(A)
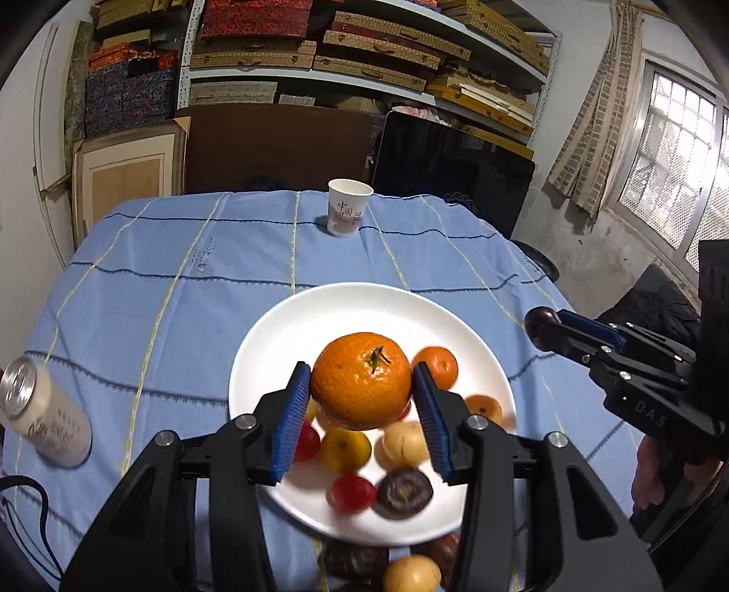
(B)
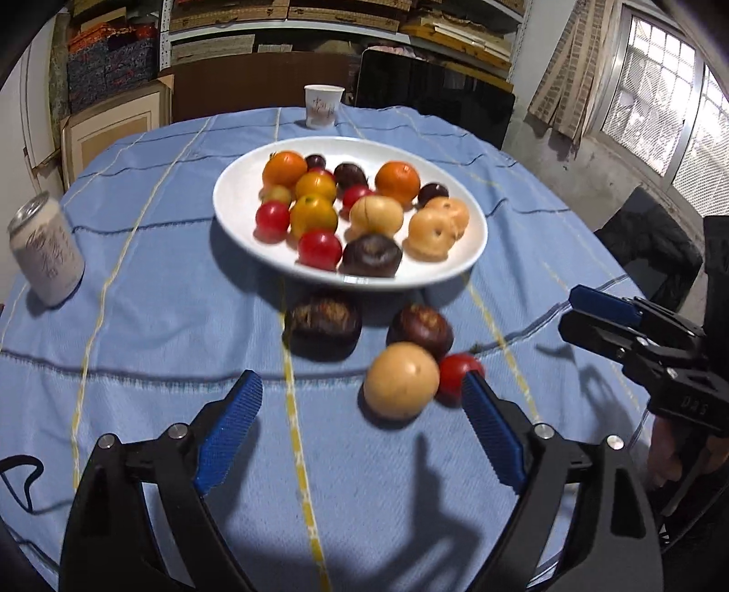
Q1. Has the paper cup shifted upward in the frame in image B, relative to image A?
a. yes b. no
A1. a. yes

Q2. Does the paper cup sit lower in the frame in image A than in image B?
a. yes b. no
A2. a. yes

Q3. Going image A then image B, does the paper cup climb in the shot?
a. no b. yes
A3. b. yes

